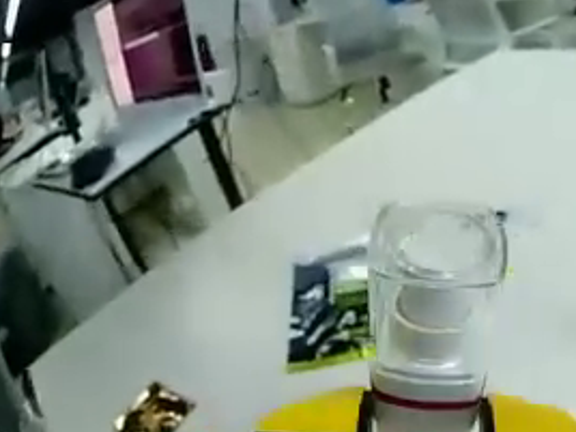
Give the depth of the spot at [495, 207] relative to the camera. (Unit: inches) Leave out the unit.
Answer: 17.1
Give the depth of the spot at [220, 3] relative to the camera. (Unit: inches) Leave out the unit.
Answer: 168.6
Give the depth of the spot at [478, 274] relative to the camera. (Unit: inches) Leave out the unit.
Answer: 3.2
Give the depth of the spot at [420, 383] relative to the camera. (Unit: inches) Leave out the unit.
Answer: 3.7
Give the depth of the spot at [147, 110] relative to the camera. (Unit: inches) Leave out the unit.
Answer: 30.2
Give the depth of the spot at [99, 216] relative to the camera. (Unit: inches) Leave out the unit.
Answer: 70.5
